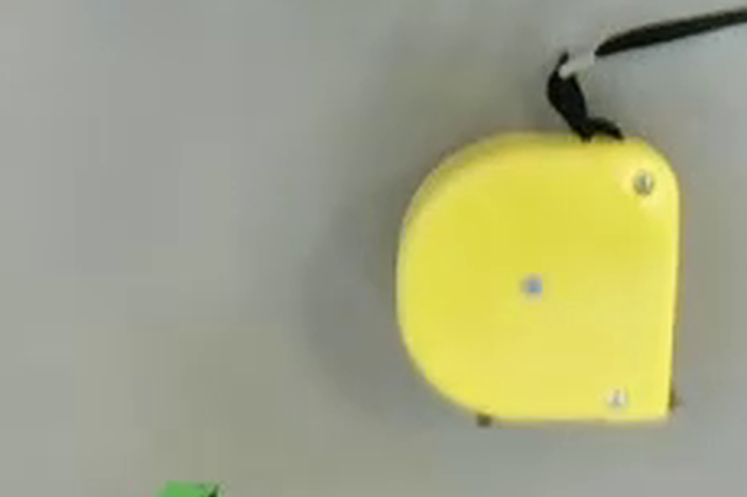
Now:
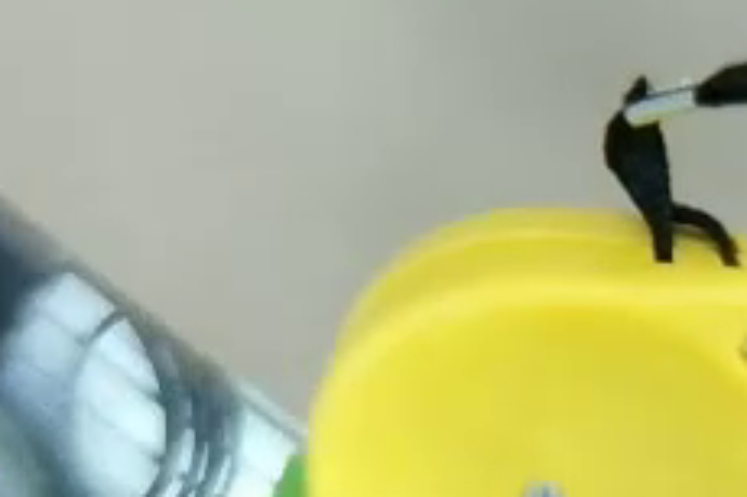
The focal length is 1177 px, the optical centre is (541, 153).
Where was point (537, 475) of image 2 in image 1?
moved
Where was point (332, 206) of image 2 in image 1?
out of view
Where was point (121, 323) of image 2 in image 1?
out of view
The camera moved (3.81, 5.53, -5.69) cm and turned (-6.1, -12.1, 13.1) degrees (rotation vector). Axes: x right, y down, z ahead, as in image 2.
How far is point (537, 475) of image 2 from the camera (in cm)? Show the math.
Match in image 1: it moved, so can't triangulate
Estimated depth ≈ 11.8 cm
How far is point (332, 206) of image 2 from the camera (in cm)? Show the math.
Match in image 1: out of view, so can't triangulate
Estimated depth ≈ 33.4 cm
